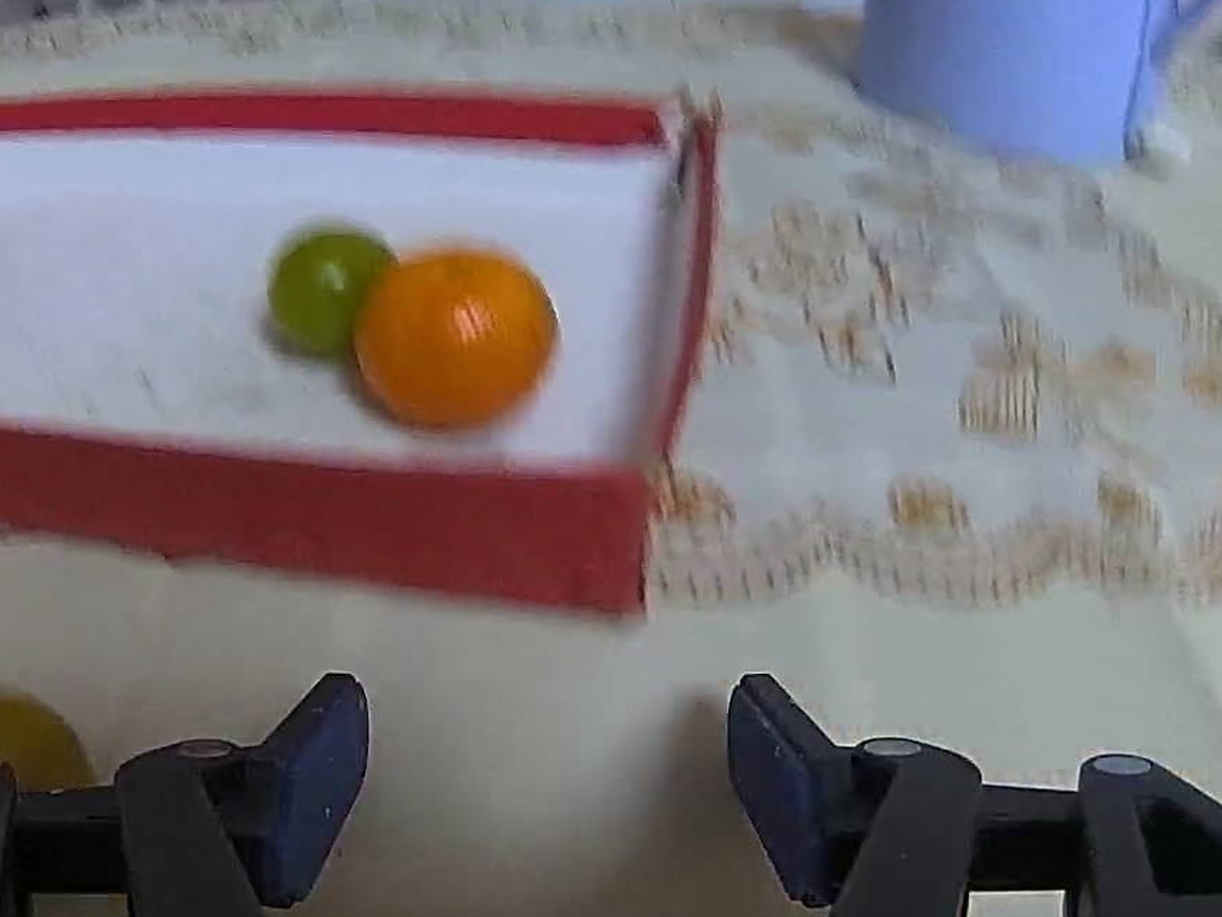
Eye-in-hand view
**Question:** Would shifting the small orange at pixel (460, 331) a little to the right in the picture bring it closer to the blue kettle there? Answer in JSON.
**Answer:** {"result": "yes"}

**Question:** If I put my fingers on the right side of the blue kettle, from the camera's view, are they between the blue kettle and the green round fruit at pixel (319, 280)? Answer in JSON.
**Answer:** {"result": "no"}

**Question:** Held at the same distance in front of a wrist camera, which would block less of the view, the small orange at pixel (460, 331) or the blue kettle? Answer in JSON.
**Answer:** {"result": "the small orange"}

**Question:** Pulling a blind down over this picture from the top, which disappears first: the blue kettle or the small orange at pixel (460, 331)? Answer in JSON.
**Answer:** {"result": "the blue kettle"}

**Question:** In the sentence 'the small orange at pixel (460, 331) is ___ than the blue kettle', which word makes the sentence false, smaller or bigger? Answer in JSON.
**Answer:** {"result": "bigger"}

